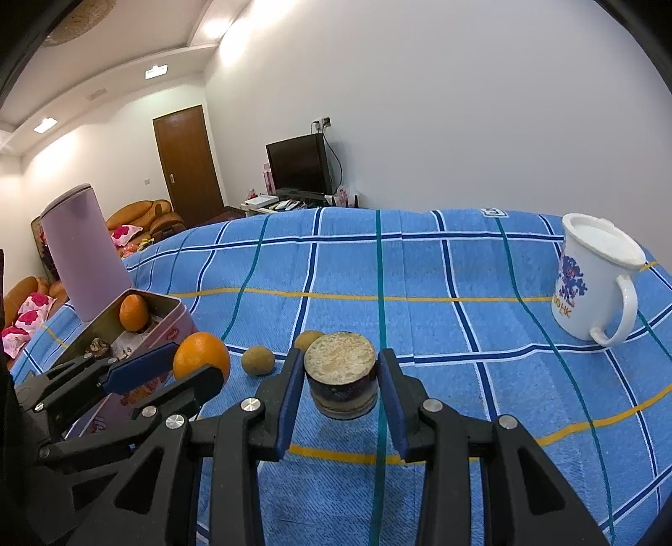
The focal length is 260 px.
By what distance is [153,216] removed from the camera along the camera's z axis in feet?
9.298

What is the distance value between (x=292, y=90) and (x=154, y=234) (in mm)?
2440

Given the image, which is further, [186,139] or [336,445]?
[186,139]

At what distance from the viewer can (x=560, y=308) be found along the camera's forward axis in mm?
181

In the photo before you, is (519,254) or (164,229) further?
(164,229)

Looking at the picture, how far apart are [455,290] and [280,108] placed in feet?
7.540

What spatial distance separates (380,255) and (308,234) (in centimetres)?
9.6

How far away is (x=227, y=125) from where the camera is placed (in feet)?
8.936

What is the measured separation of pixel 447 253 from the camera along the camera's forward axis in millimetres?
265

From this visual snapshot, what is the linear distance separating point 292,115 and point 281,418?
225.6 cm

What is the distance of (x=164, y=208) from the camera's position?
293.8 centimetres

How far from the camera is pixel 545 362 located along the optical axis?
0.146 metres

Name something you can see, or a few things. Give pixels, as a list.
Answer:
- white mug (592,282)
- tall pink container (82,261)

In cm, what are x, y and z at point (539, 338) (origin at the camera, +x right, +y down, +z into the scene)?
(17.5, 4.3, 17.1)

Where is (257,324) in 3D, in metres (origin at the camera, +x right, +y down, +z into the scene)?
(-0.082, 0.036, 0.247)

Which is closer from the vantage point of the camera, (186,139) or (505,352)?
(505,352)

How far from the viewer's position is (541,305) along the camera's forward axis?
0.693 ft

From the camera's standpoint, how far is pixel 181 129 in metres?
2.982
